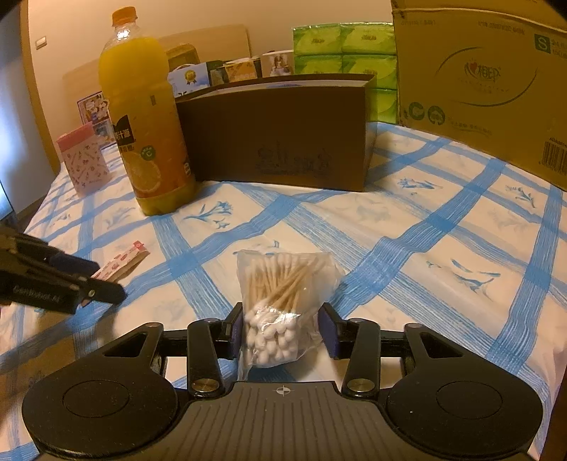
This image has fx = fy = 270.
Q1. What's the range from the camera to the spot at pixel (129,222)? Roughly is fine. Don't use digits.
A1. Three hundred millimetres.

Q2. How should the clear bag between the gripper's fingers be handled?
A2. Grip it gently from both sides so the thin plastic doesn't tear and the contents aren't crushed.

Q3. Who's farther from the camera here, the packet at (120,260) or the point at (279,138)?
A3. The point at (279,138).

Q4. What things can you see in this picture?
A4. There is a clear plastic bag with light brown contents, an orange-yellow bottle, brown boxes, green packages, a pink patterned container, a chair and black gripper parts on or around a cloth-covered table.

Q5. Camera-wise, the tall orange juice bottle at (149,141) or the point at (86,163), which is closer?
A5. The tall orange juice bottle.

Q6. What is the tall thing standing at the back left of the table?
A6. A bottle with an orange-yellow body

